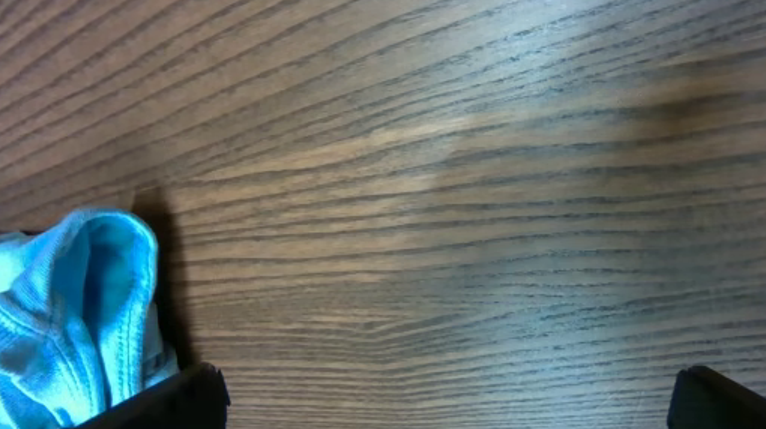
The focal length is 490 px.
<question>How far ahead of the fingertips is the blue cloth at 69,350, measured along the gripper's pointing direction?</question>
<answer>Estimated 7.2 centimetres.</answer>
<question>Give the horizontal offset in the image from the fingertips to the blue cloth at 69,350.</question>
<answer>Something like 14.4 centimetres to the left.</answer>
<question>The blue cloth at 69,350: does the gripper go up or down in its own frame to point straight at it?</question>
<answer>Shift down.</answer>
